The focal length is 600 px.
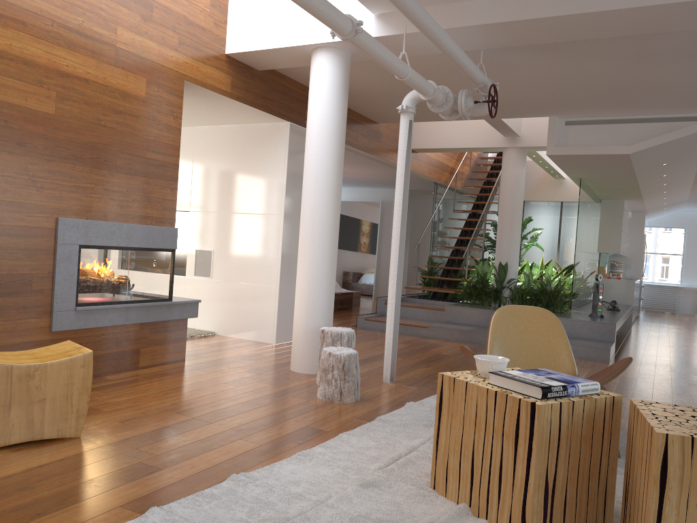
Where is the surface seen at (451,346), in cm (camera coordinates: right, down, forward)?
(117, 97, 684)

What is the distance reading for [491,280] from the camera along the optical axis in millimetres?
9401

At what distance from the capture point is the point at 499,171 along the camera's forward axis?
1126 cm

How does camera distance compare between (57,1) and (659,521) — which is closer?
(659,521)

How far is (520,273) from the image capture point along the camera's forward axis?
9180 mm

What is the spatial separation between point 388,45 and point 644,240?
1065cm

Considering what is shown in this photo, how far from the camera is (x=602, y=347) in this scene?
21.6ft

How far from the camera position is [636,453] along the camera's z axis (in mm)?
2153

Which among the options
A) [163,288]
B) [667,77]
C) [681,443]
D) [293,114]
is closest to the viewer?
[681,443]

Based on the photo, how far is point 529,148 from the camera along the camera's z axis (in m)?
8.27

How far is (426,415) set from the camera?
3828 millimetres

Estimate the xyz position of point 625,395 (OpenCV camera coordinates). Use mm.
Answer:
(2228, 1080, 4849)

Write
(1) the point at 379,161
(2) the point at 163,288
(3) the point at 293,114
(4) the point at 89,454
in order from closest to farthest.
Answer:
1. (4) the point at 89,454
2. (2) the point at 163,288
3. (3) the point at 293,114
4. (1) the point at 379,161

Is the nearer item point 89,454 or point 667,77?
point 89,454

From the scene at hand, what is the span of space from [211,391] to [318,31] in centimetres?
286

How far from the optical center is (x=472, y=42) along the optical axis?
4.51 meters

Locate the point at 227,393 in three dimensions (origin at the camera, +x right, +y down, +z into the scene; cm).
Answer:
(-81, 89, 406)

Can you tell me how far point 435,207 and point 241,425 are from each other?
7.62 m

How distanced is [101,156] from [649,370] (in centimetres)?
552

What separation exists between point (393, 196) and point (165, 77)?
8.33m

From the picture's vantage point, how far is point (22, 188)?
12.0 feet

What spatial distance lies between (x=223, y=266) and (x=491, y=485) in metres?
4.68

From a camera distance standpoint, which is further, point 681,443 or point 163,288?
point 163,288
